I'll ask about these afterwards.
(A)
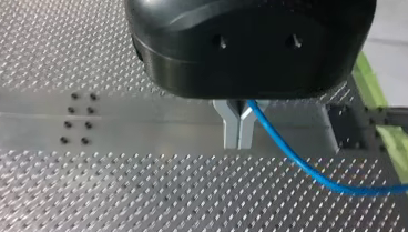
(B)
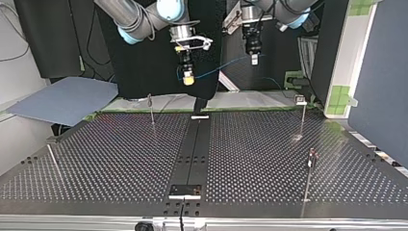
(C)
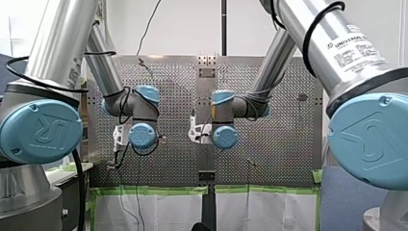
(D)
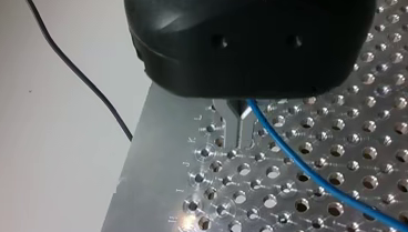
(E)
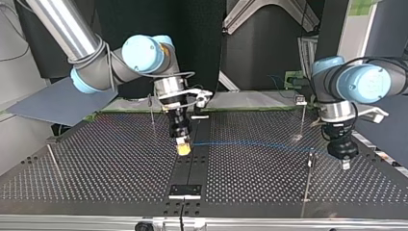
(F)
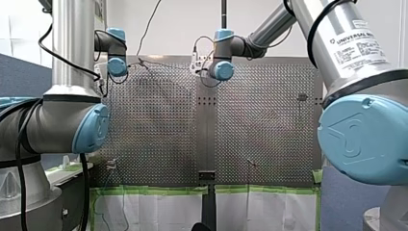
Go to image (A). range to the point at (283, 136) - 0.58 m
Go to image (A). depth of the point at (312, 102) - 0.63 m
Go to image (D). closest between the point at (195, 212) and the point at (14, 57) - the point at (195, 212)
